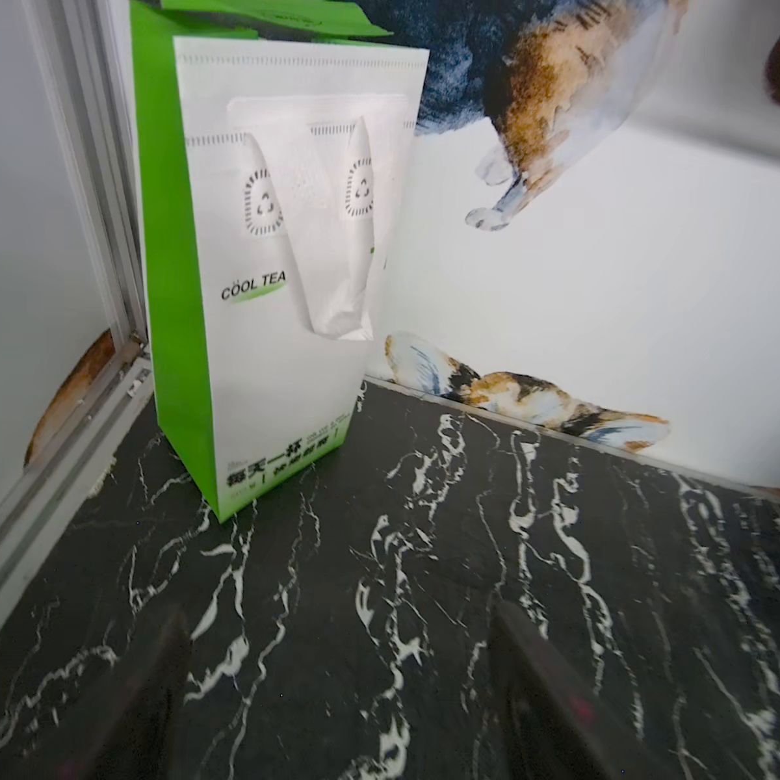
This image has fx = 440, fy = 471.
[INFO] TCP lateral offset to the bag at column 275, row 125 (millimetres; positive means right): -26
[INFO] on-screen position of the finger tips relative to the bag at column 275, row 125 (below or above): below
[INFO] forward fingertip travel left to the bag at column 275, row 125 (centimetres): 13.2
